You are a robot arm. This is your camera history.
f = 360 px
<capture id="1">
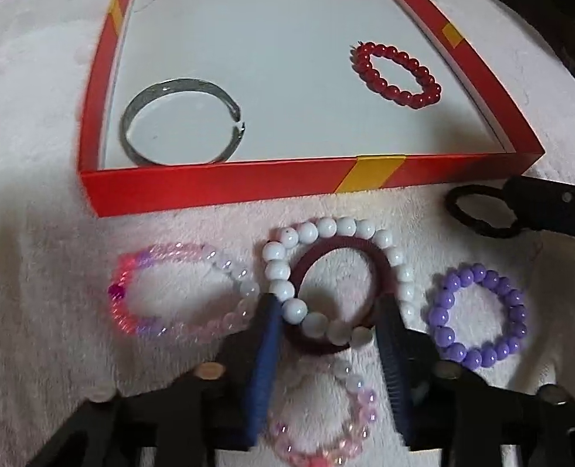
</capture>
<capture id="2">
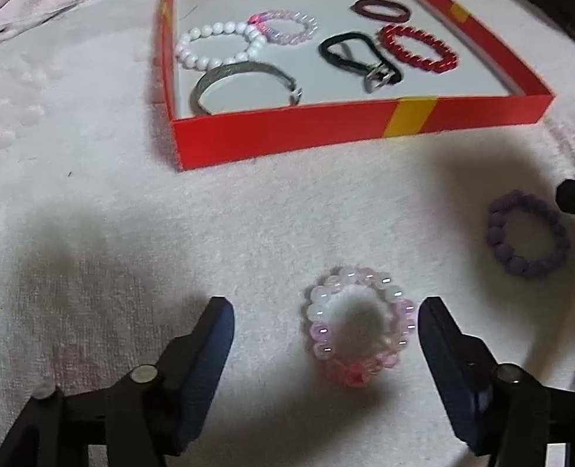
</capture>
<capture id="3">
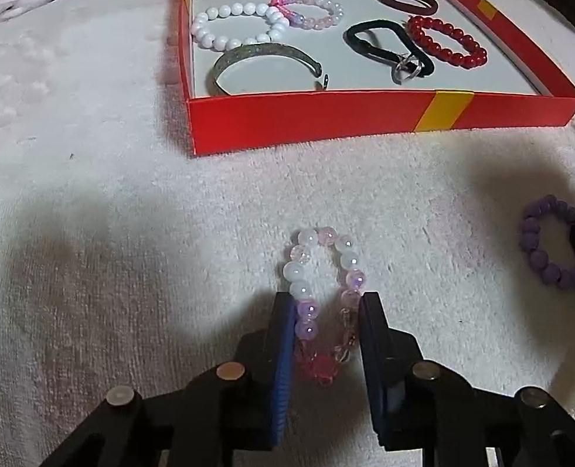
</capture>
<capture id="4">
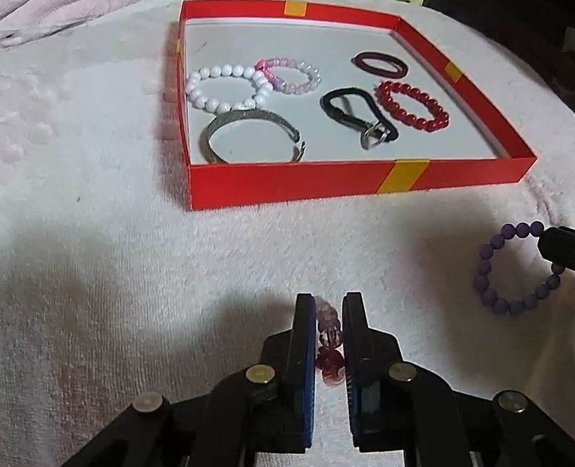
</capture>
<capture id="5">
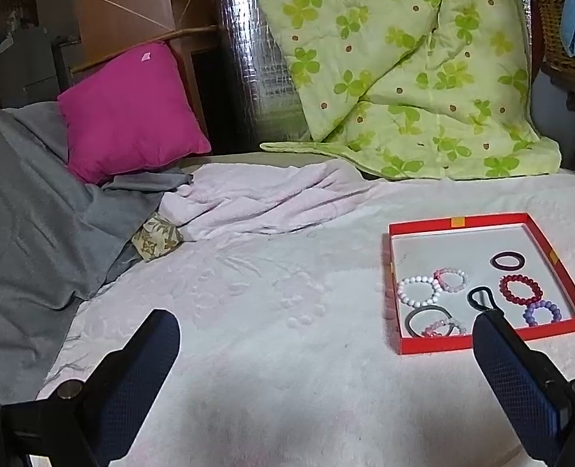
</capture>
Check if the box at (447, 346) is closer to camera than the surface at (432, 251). yes
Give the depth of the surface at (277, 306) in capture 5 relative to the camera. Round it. 54 cm
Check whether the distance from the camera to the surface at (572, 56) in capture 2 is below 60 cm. yes
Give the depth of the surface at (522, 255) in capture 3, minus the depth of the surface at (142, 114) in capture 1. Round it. -3 cm
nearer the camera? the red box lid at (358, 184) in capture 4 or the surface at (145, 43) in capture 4 the red box lid at (358, 184) in capture 4
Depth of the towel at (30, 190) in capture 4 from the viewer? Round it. 18 cm
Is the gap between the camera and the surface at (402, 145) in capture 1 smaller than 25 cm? yes
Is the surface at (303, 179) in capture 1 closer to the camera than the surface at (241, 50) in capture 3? yes
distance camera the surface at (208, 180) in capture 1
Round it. 14 cm
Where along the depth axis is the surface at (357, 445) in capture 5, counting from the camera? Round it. 33 cm
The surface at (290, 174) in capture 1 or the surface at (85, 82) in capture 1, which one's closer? the surface at (290, 174) in capture 1
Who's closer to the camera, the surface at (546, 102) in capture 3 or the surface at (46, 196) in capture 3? the surface at (46, 196) in capture 3
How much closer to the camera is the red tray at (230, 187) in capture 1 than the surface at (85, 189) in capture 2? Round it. 2 cm
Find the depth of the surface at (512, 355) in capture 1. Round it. 15 cm
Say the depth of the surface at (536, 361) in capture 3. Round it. 12 cm
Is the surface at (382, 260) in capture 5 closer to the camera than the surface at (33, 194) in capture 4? no
